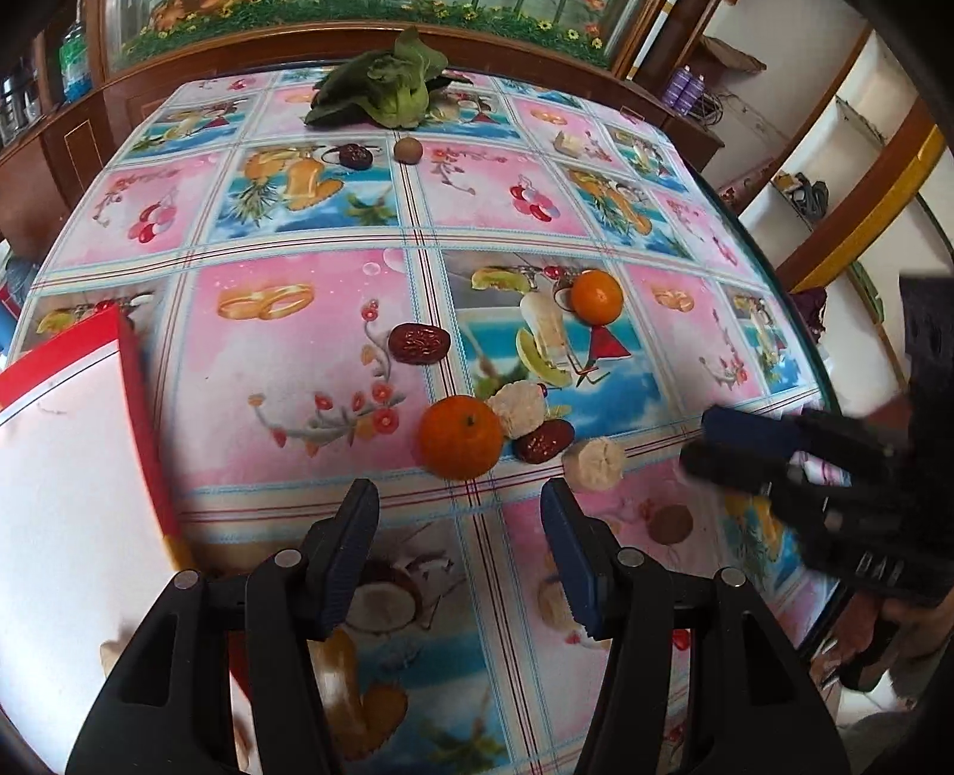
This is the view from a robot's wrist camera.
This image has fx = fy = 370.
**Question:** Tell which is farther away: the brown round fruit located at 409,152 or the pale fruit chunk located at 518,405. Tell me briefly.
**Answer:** The brown round fruit, I'd say.

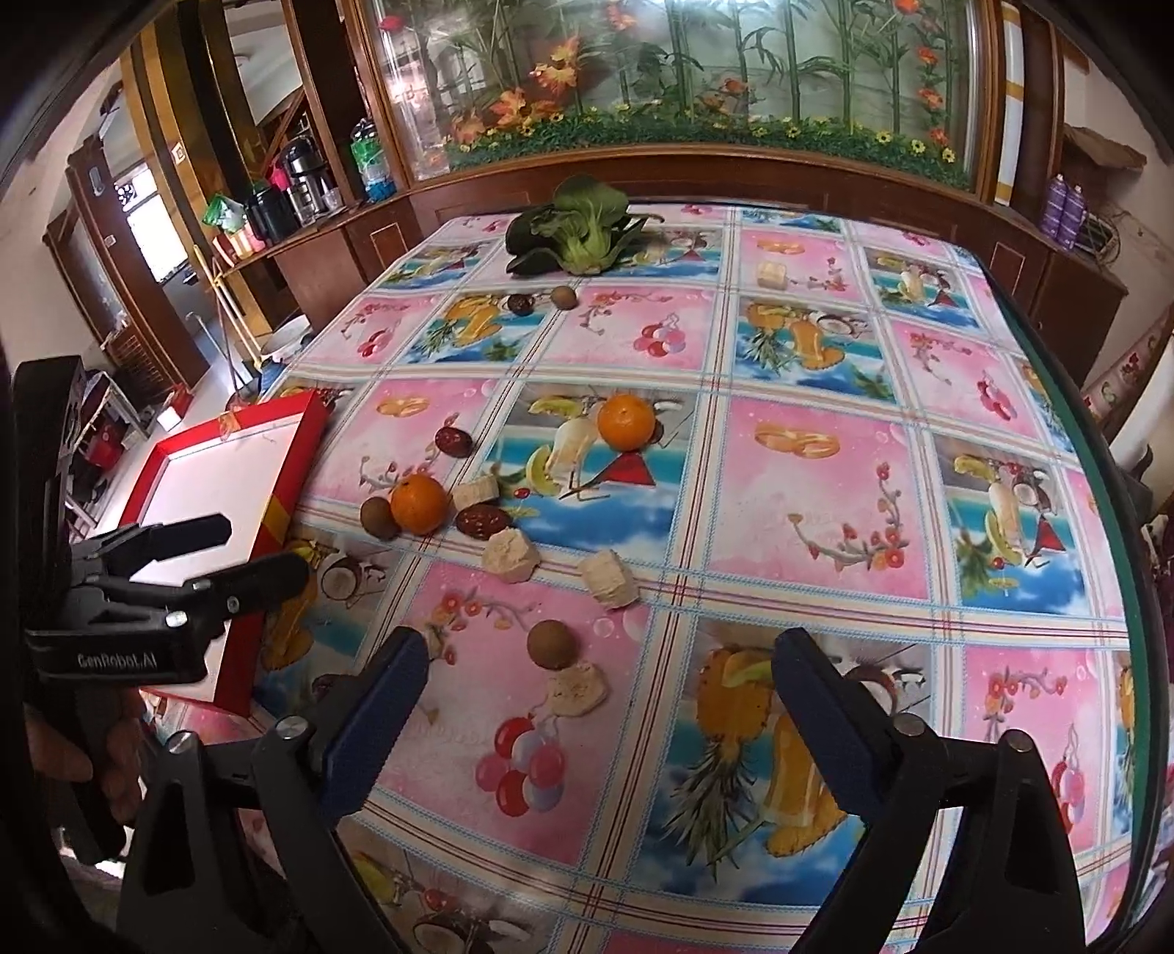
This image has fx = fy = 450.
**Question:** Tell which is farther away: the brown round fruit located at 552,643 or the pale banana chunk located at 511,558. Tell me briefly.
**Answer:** The pale banana chunk, I'd say.

